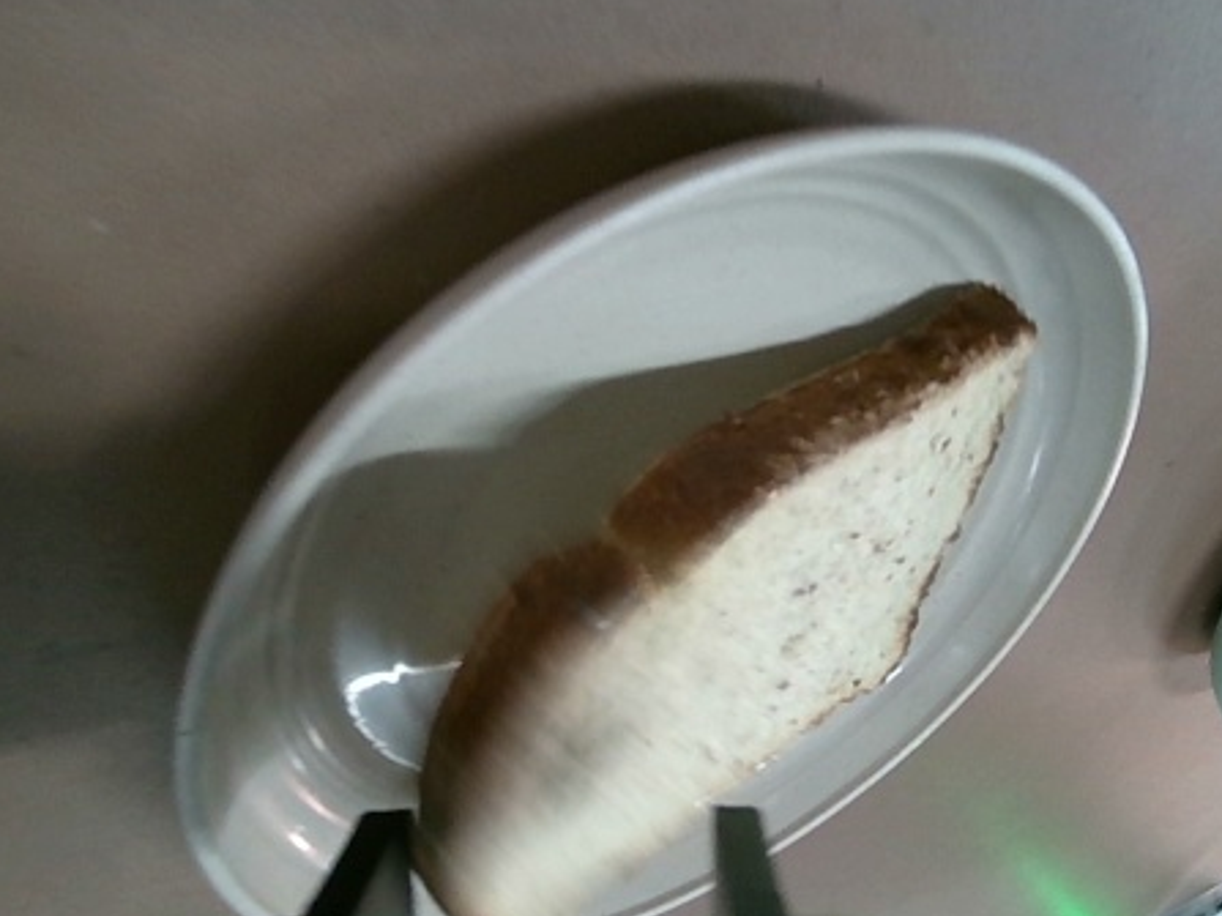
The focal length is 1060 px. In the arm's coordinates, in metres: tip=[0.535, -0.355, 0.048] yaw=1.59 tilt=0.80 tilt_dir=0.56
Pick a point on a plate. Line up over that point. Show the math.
Plate: pixel (572, 359)
Going straight down, the gripper lands at: (538, 813)
Gap right in the image: about 0.028 m
Gap up in the image: about 0.054 m
Image right, in the arm's axes = (cos(yaw), sin(yaw)) = (cos(1.59), sin(1.59)) = (-0.019, 1.000)
Image up, in the arm's axes = (-sin(yaw), cos(yaw)) = (-1.000, -0.019)
Move = gap right * image right + gap up * image up = 0.028 * (-0.019, 1.000) + 0.054 * (-1.000, -0.019) = (-0.055, 0.027) m
Target = tip + move = (0.535, -0.355) + (-0.055, 0.027) = (0.480, -0.328) m
Length of the move = sqrt((-0.055)^2 + 0.027^2) = 0.061 m
Already lined up (within 0.02 m)? 0.061 >= 0.02, so no
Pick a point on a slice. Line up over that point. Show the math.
Slice: pixel (761, 591)
Going straight down, the gripper lands at: (538, 813)
Gap right in the image: about 0.045 m
Gap up in the image: about 0.022 m
Image right, in the arm's axes = (cos(yaw), sin(yaw)) = (cos(1.59), sin(1.59)) = (-0.019, 1.000)
Image up, in the arm's axes = (-sin(yaw), cos(yaw)) = (-1.000, -0.019)
Move = gap right * image right + gap up * image up = 0.045 * (-0.019, 1.000) + 0.022 * (-1.000, -0.019) = (-0.023, 0.045) m
Target = tip + move = (0.535, -0.355) + (-0.023, 0.045) = (0.512, -0.310) m
Length of the move = sqrt((-0.023)^2 + 0.045^2) = 0.051 m
Already lined up (within 0.02 m)? 0.051 >= 0.02, so no
